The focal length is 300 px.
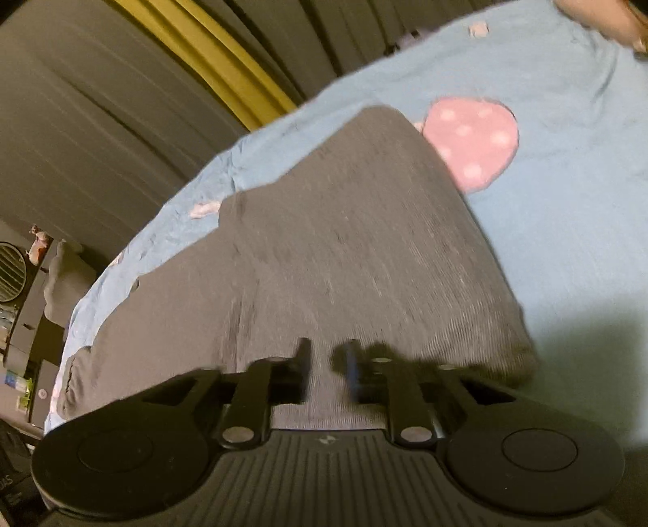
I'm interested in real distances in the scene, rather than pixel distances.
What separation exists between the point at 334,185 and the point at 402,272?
106mm

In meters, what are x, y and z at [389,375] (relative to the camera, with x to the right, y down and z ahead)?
(0.018, 0.029, 0.085)

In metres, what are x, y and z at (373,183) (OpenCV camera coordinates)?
(0.035, -0.072, 0.223)

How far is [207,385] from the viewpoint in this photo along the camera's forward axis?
0.250 ft

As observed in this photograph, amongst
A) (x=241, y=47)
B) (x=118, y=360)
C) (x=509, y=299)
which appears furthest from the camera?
(x=241, y=47)

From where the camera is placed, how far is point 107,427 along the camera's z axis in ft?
0.159

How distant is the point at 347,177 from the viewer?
0.243m

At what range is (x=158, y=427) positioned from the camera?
0.053 metres

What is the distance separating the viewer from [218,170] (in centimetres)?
53.7

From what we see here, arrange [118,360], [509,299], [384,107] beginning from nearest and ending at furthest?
[509,299], [384,107], [118,360]

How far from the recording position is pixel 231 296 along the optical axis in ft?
0.882

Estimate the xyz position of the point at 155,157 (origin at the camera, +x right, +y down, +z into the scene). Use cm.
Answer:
(-78.9, -55.2, 114.2)

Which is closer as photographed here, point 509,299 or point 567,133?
point 509,299

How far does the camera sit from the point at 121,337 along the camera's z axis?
0.377 m

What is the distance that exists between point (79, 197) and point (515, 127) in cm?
181.8

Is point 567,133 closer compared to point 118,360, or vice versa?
point 567,133

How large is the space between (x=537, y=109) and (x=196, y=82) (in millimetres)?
1169

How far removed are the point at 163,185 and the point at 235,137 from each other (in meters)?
0.454

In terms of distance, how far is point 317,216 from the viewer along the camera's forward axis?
0.796 ft

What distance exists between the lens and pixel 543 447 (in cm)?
4.4

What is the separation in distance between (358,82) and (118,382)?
0.598 m

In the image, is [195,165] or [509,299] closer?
[509,299]

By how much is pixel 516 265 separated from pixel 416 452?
0.165m
